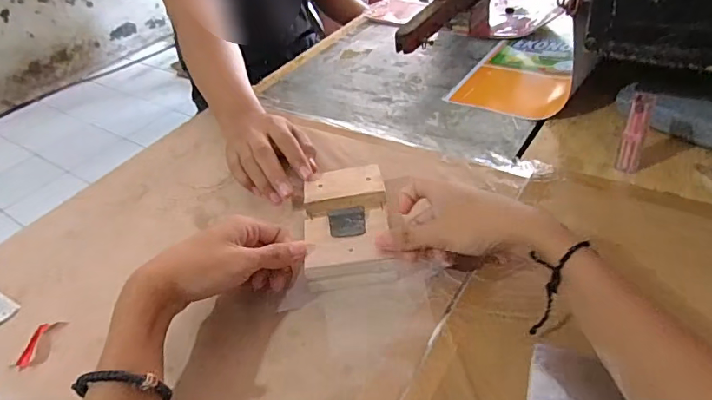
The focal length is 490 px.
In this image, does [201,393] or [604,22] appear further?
[604,22]

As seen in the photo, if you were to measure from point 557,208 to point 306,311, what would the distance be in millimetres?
257

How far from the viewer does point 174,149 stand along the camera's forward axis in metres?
0.645

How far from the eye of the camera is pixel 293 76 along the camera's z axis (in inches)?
30.55

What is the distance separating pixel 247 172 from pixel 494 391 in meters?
0.313

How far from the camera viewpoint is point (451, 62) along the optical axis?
2.404 ft

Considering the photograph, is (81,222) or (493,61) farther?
(493,61)

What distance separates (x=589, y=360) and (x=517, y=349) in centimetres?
5.0

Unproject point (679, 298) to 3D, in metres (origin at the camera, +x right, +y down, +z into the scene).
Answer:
(0.254, 0.077, 0.370)

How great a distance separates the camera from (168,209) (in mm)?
549

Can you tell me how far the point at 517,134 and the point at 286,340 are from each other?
1.184 ft

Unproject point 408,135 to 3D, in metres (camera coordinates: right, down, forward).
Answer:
(0.066, -0.080, 0.599)

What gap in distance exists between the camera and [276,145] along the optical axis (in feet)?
1.671

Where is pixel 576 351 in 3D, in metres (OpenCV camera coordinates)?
(0.153, 0.105, 0.332)

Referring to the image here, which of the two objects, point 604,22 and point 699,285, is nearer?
point 699,285

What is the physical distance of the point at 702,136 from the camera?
19.30 inches

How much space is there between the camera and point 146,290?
345mm

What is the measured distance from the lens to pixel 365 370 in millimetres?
366

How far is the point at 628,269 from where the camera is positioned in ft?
1.310

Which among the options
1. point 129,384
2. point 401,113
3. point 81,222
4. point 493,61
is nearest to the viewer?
point 129,384

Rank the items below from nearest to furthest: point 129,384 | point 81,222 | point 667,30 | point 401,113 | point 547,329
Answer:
point 129,384 → point 547,329 → point 667,30 → point 81,222 → point 401,113

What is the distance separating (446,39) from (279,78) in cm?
28.8

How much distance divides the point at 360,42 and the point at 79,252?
21.08 inches
